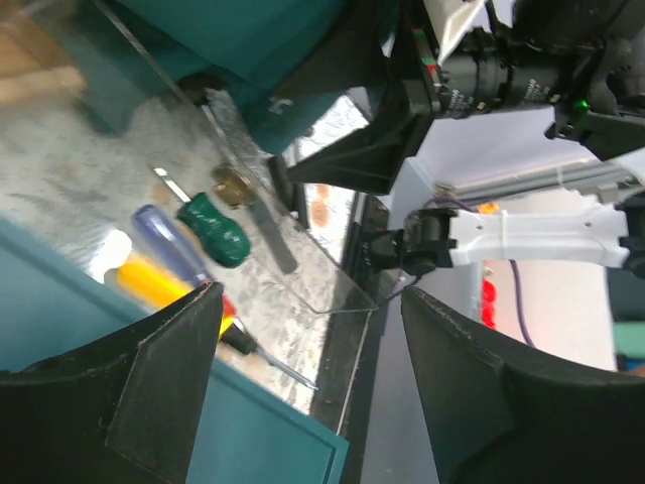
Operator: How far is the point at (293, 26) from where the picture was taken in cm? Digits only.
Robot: 32.3
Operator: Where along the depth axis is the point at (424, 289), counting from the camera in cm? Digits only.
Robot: 77.7
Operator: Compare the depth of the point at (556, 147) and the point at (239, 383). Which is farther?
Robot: point at (556, 147)
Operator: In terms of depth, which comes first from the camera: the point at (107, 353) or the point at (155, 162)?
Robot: point at (107, 353)
